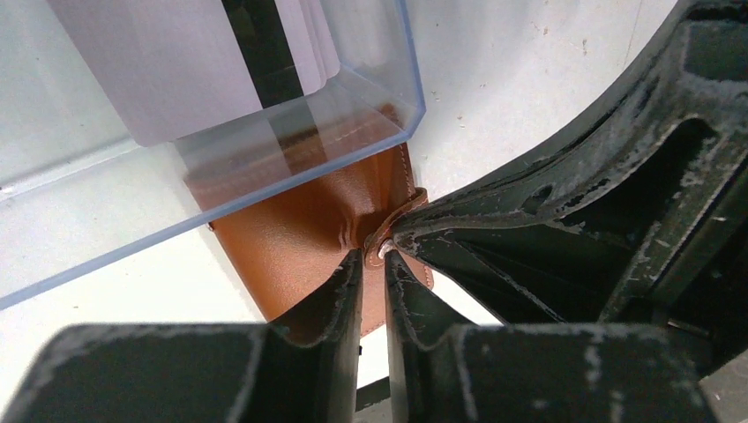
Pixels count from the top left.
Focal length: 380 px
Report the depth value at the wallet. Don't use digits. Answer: one hundred forty-three millimetres
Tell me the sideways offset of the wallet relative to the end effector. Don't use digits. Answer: left thirty-one millimetres
